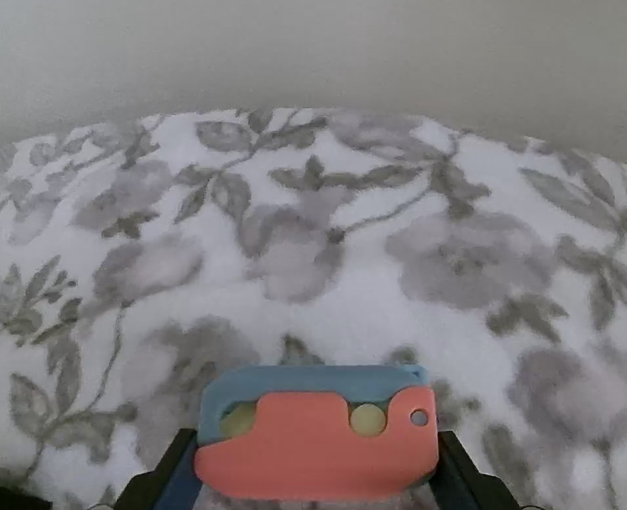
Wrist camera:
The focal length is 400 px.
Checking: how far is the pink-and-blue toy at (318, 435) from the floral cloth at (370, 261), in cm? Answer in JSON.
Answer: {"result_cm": 9.1}
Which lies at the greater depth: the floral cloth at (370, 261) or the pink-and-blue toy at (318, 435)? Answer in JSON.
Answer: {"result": "floral cloth"}
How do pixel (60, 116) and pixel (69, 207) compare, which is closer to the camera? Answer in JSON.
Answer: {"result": "pixel (69, 207)"}
